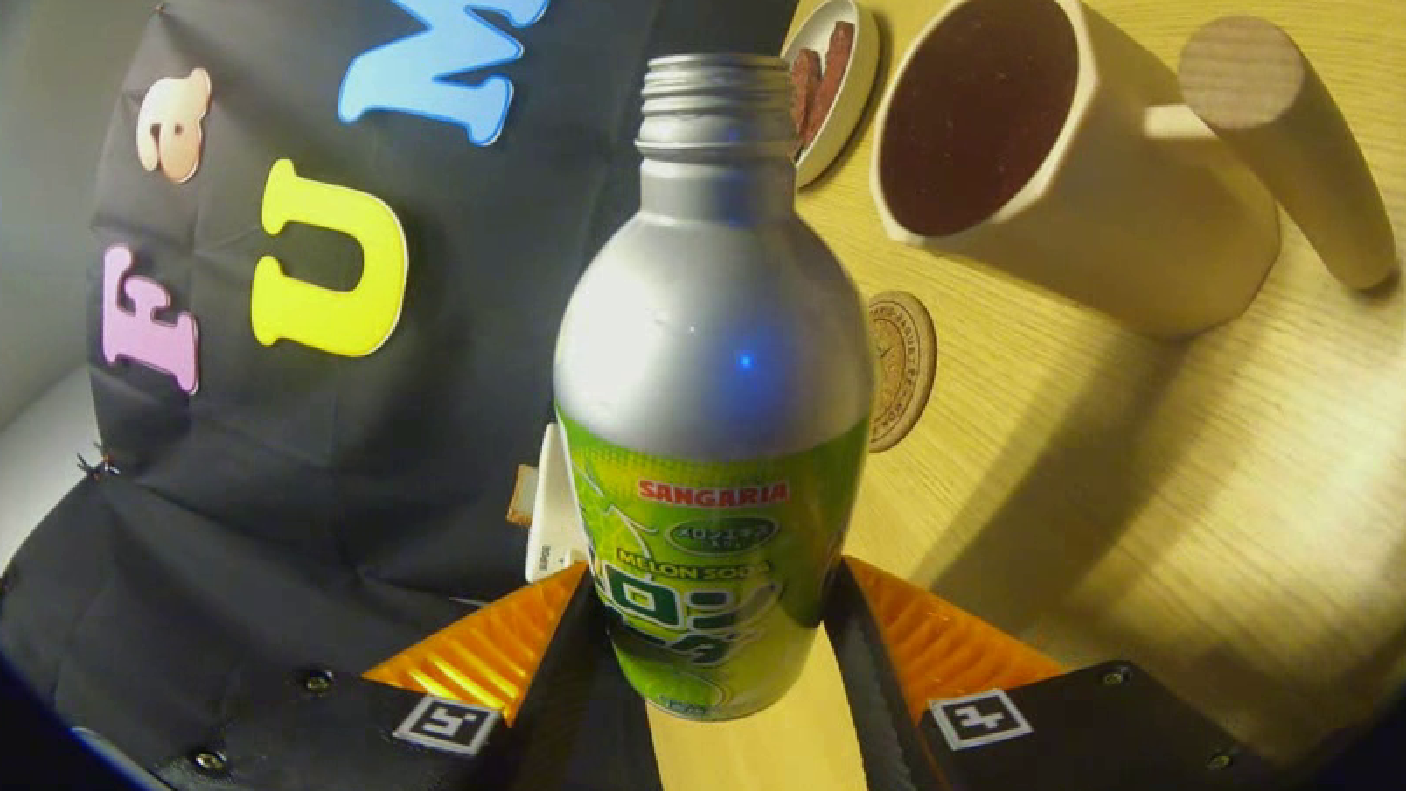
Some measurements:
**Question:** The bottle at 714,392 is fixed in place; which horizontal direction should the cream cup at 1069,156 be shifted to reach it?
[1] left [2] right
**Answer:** [1] left

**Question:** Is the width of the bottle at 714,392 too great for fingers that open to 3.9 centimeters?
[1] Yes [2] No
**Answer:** [1] Yes

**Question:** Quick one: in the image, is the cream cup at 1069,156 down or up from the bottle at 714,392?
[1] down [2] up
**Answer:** [2] up

